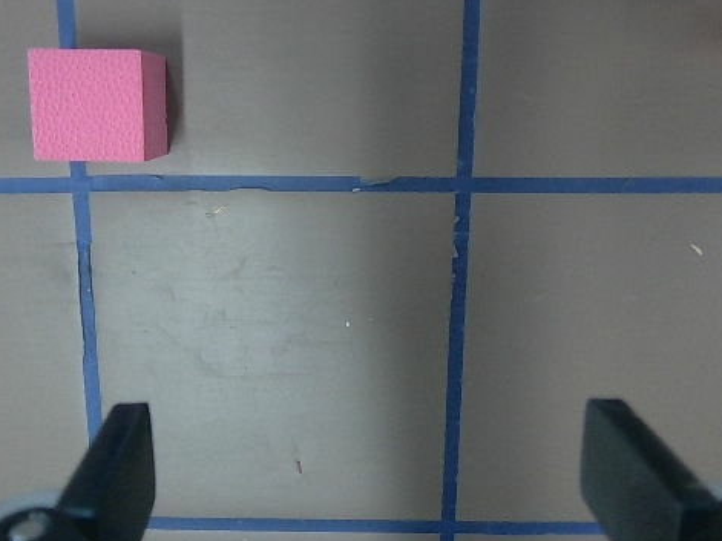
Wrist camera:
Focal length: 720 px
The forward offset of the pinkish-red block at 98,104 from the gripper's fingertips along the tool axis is 23.4 cm.
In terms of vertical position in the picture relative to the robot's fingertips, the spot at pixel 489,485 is further down.
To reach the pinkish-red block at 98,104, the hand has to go left.
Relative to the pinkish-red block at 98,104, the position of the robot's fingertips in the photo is lower.
